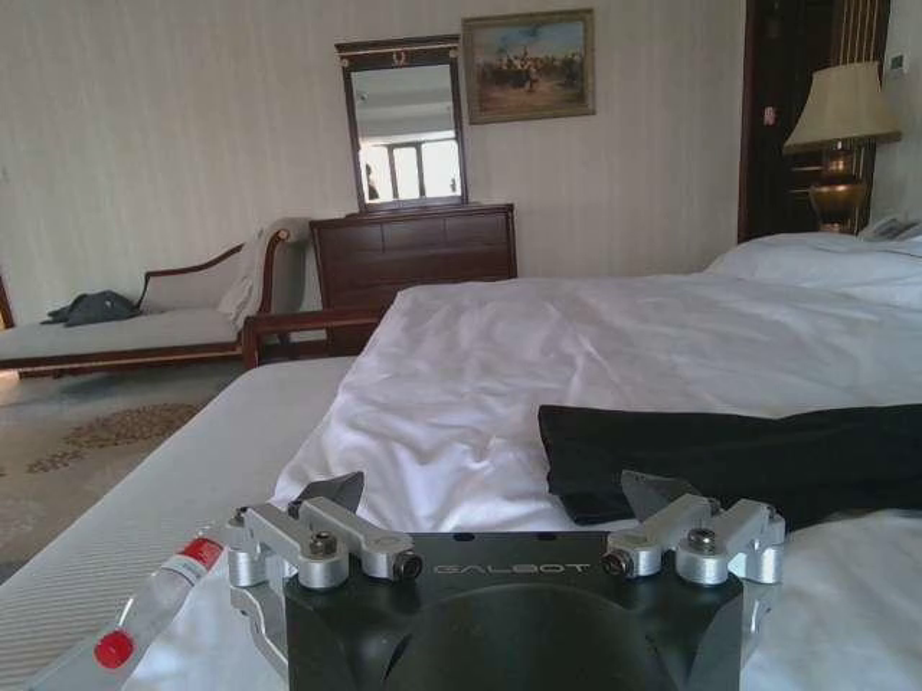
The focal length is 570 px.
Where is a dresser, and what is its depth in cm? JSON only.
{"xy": [372, 255], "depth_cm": 327.9}
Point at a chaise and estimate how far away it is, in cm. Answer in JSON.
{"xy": [251, 284], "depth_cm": 307.1}
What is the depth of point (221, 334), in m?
3.07
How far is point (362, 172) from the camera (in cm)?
355.8
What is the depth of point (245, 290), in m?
3.12
